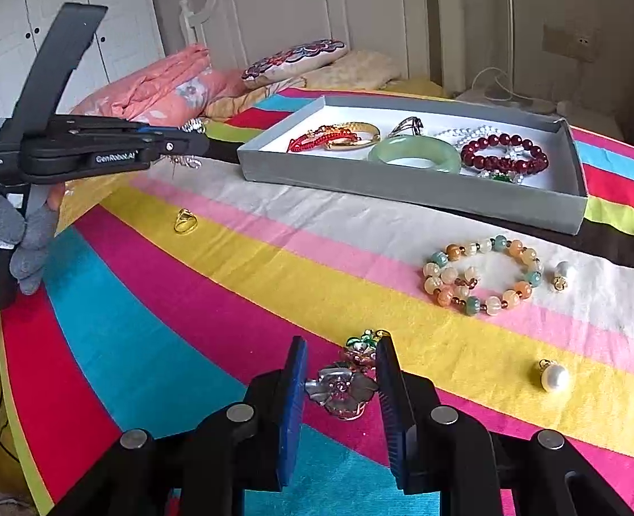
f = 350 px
Camera distance of point (358, 282), in m?

0.20

Give the depth of point (52, 294) relative to the camera. [m]

0.26

Judge whether point (595, 258) lies more than 0.32 meters away from the camera. True or false?

False.

Along the viewing direction, how far away is point (426, 455), in m?

0.06

